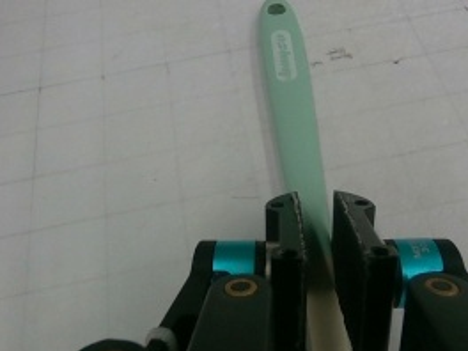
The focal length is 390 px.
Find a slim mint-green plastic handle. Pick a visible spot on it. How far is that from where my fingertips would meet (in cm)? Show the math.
Where the fingertips would meet: pixel (306, 234), depth ~ 11.2 cm
Slim mint-green plastic handle: pixel (293, 98), depth ~ 13.1 cm
Ahead = object depth - fingertip depth = 13.1 - 11.2 = 1.9 cm
Right of the fingertips ~ -0.3 cm
Down from the fingertips ~ -4.5 cm
Distance = sqrt(ahead**2 + right**2 + down**2) = sqrt(1.9**2 + (-0.3)**2 + (-4.5)**2) = 4.9 cm
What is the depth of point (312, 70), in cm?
14.0
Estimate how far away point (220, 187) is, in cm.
12.2
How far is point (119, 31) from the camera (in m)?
0.153
